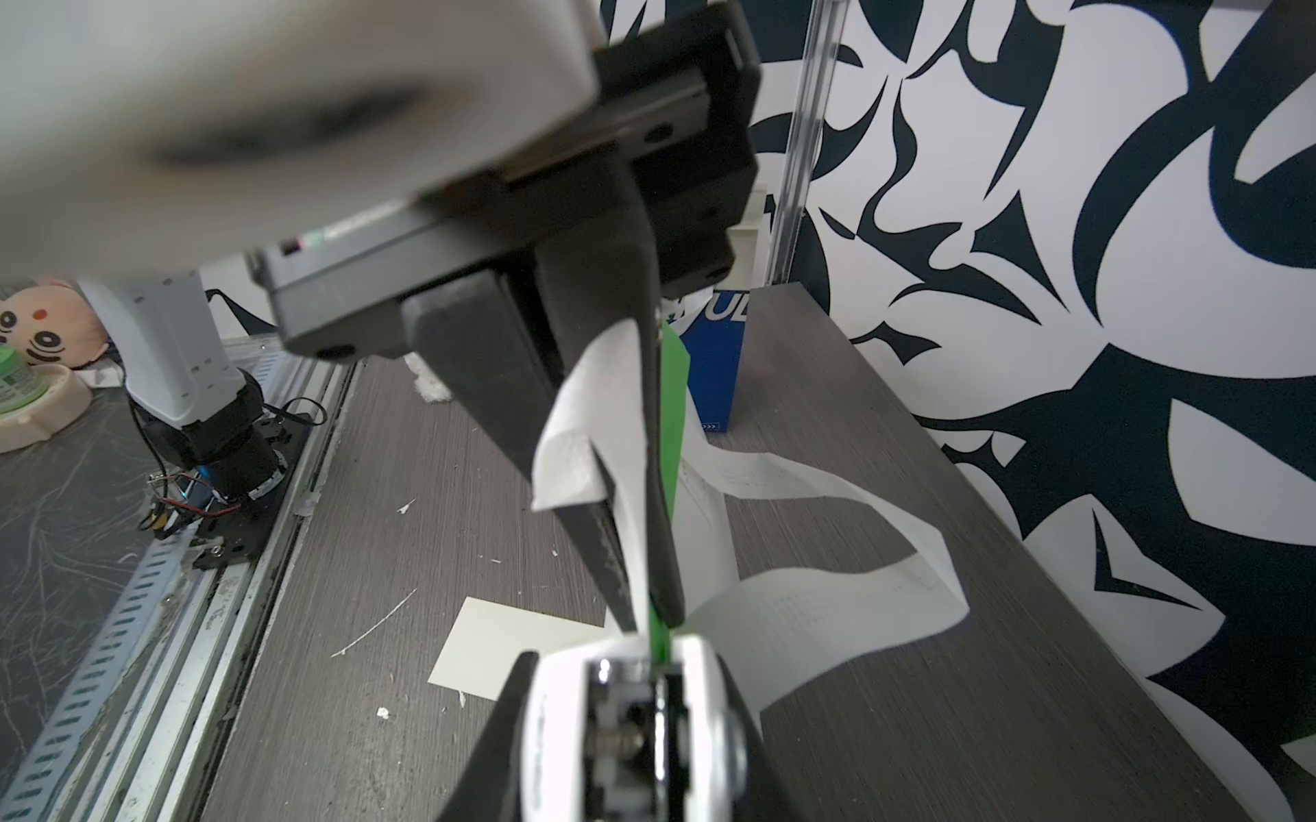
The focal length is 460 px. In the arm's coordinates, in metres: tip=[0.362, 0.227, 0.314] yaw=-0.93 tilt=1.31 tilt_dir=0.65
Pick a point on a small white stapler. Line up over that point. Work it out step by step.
Small white stapler: pixel (633, 725)
Where the gripper would land: below the image
Error right in the image: about -0.001 m
Error up in the image: about -0.014 m (measured in the arm's xy plane; from this camera angle, the point appears above the landing spot)
Image right, in the arm's axes = (cos(yaw), sin(yaw)) = (cos(-0.93), sin(-0.93)) = (0.598, -0.802)
Image up, in the arm's axes = (-sin(yaw), cos(yaw)) = (0.802, 0.598)
Move = error right * image right + error up * image up = -0.001 * (0.598, -0.802) + (-0.014) * (0.802, 0.598) = (-0.012, -0.008) m
Goal = tip + move = (0.362, 0.227) + (-0.012, -0.008) = (0.350, 0.219) m
Length of the move = sqrt((-0.012)^2 + (-0.008)^2) = 0.014 m
Lined up before the move (within 0.02 m)? 0.014 < 0.02, so yes
